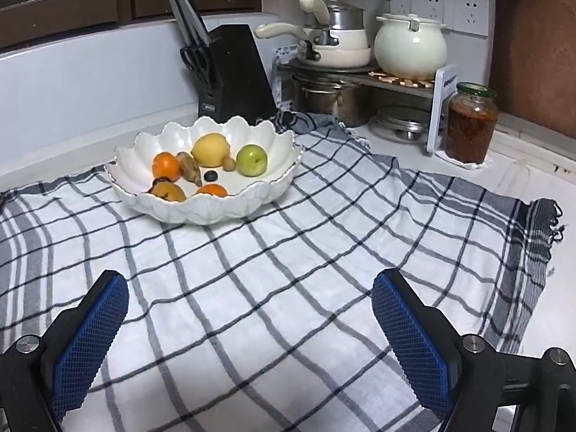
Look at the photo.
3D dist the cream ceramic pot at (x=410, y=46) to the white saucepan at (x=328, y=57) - 18 cm
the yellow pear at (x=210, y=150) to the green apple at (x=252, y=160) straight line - 8 cm
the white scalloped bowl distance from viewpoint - 51 cm
